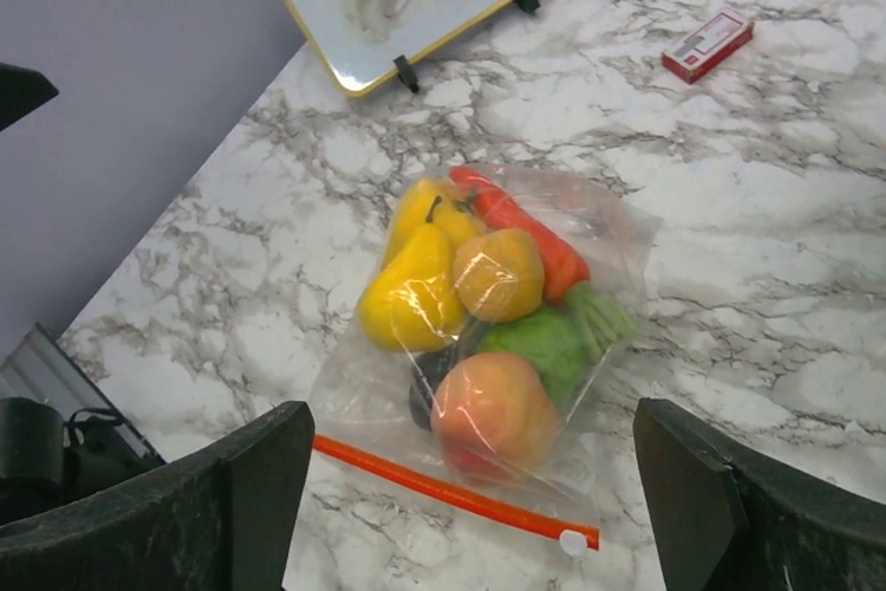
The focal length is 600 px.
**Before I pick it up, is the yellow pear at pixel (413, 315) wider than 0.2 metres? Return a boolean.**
false

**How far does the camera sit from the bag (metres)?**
0.380 metres

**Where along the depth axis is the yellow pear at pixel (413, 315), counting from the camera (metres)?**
0.385 metres

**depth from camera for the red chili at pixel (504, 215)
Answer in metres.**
0.427 metres

